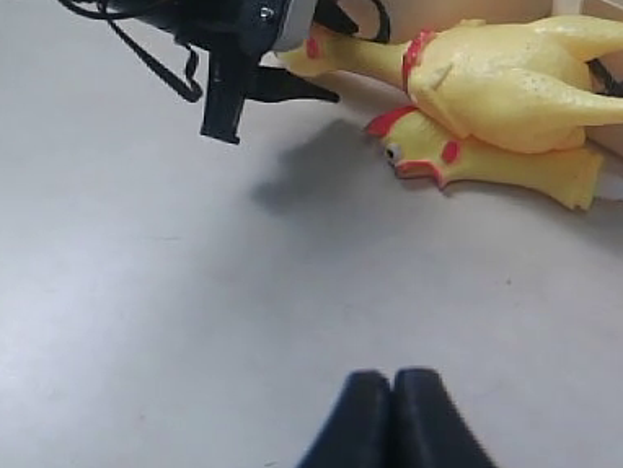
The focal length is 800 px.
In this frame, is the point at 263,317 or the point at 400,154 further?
the point at 400,154

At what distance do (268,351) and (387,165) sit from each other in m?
0.17

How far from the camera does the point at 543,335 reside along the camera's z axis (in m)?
0.46

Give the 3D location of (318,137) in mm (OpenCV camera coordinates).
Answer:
(5, -71, 595)

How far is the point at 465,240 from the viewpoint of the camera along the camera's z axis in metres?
0.51

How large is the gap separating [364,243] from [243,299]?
8.5 cm

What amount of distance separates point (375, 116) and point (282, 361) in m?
0.22

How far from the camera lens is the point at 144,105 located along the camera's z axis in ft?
2.11

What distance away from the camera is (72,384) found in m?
0.47

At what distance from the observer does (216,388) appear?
459mm

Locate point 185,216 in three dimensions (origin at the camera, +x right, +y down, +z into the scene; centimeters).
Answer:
(-8.5, -1.2, 55.4)

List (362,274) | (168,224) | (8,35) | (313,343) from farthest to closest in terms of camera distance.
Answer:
(8,35) > (168,224) > (362,274) > (313,343)

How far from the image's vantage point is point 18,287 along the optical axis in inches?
20.70

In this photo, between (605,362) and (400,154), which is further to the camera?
(400,154)

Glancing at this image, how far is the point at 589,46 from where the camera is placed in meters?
0.47

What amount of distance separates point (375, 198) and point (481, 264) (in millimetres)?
92

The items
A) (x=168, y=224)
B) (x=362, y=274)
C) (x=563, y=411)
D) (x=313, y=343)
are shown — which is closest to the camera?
(x=563, y=411)

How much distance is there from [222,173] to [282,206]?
5.7 cm

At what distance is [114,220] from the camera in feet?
1.83

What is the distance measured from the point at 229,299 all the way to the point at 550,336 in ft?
0.64

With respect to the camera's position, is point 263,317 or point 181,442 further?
point 263,317

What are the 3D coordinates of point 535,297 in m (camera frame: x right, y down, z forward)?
(0.135, 0.039, 0.475)

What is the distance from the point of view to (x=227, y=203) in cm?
55.8
